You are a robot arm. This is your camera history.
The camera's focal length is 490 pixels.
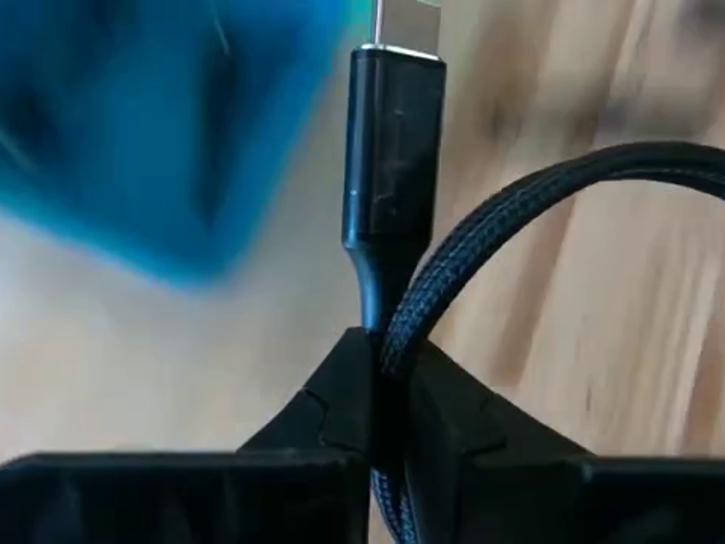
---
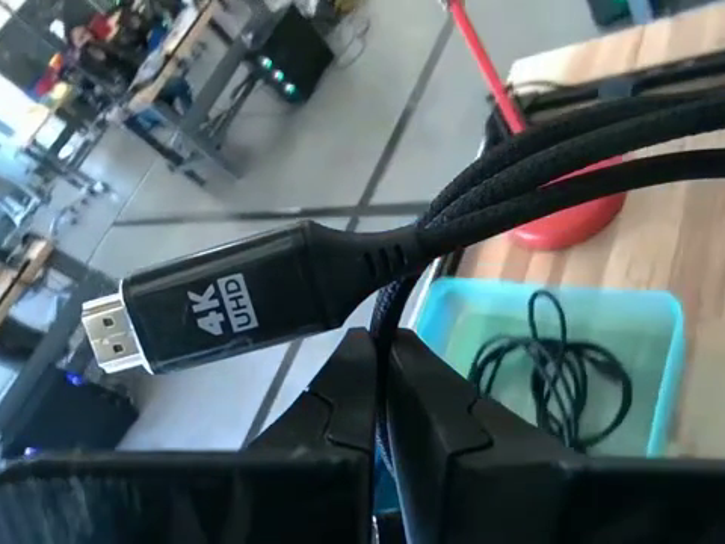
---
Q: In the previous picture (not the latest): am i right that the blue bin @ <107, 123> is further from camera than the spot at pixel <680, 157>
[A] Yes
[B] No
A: A
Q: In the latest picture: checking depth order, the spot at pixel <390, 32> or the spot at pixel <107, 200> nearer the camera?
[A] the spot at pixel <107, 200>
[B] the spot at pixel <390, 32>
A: B
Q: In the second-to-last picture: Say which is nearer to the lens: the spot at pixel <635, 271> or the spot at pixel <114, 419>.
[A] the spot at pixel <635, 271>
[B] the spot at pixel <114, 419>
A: B
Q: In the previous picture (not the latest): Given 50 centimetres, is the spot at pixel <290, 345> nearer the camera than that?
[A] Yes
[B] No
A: A
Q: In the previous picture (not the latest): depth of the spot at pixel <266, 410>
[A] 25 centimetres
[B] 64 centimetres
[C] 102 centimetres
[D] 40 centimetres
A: A
